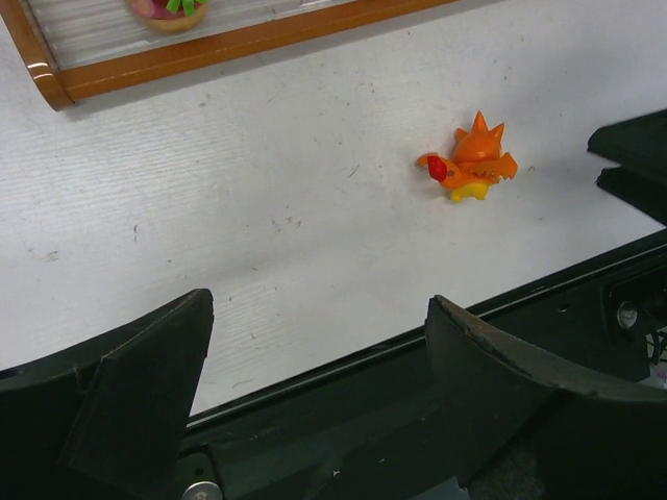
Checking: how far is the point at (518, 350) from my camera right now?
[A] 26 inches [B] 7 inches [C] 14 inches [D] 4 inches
[D]
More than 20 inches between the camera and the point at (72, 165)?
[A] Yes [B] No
[B]
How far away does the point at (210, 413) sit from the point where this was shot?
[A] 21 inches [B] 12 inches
[B]
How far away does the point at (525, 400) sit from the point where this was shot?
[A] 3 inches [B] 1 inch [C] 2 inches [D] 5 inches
[A]
